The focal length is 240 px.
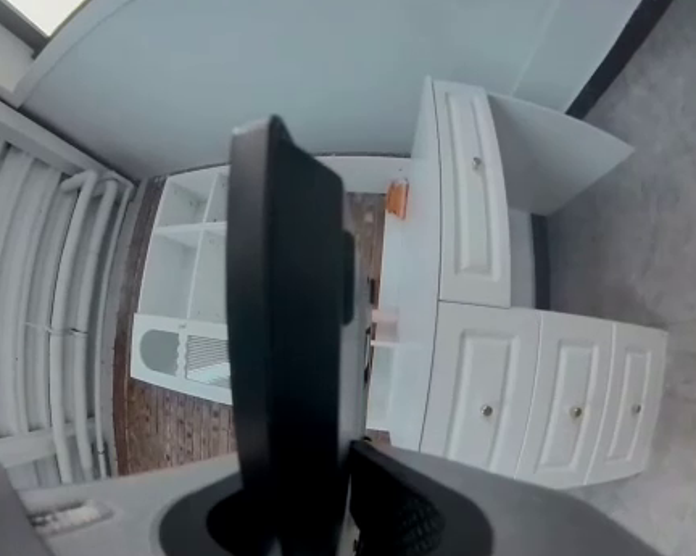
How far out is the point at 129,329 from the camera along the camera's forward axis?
48.76 inches

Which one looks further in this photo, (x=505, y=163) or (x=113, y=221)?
(x=113, y=221)

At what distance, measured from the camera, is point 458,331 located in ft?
1.403

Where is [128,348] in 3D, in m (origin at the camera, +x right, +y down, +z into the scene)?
(-1.459, 0.413, 1.210)

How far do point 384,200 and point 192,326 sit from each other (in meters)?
1.069

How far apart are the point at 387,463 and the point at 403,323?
70.2 centimetres

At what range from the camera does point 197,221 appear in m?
1.200

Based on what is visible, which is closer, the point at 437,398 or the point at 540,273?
the point at 437,398

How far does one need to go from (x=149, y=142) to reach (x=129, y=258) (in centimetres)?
78.9

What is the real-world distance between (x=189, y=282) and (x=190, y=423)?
2.630ft

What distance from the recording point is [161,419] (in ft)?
3.540

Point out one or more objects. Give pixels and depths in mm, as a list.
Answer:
- desk (488, 310): 432 mm

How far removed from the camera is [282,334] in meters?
0.053

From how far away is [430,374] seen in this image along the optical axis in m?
0.413

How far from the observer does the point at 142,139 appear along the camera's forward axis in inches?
45.45

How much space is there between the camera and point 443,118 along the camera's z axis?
21.06 inches

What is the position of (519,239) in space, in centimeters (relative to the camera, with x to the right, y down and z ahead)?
(82.1, -21.0, 106.3)

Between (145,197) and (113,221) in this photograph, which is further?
(145,197)
